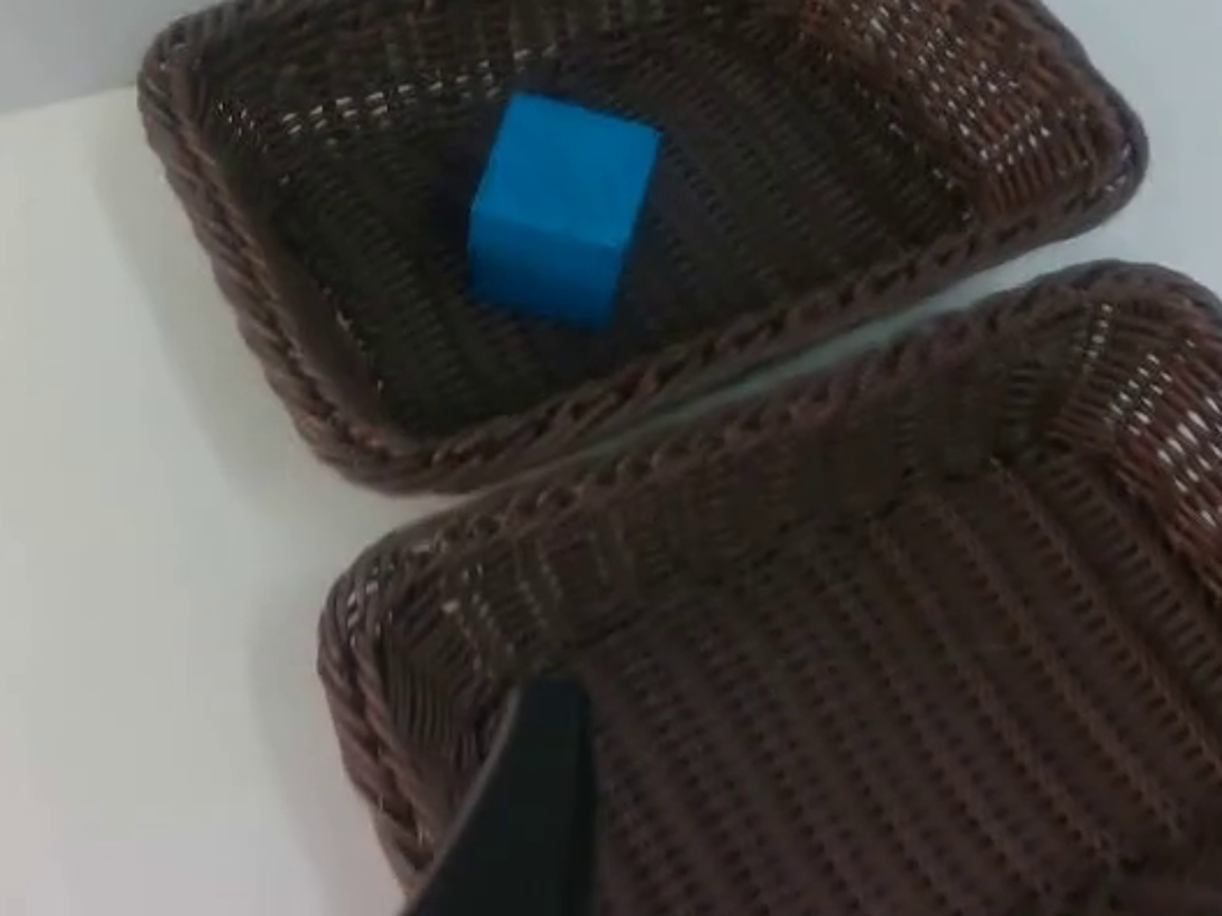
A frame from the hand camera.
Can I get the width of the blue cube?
0.050m
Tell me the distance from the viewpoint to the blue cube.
0.439m
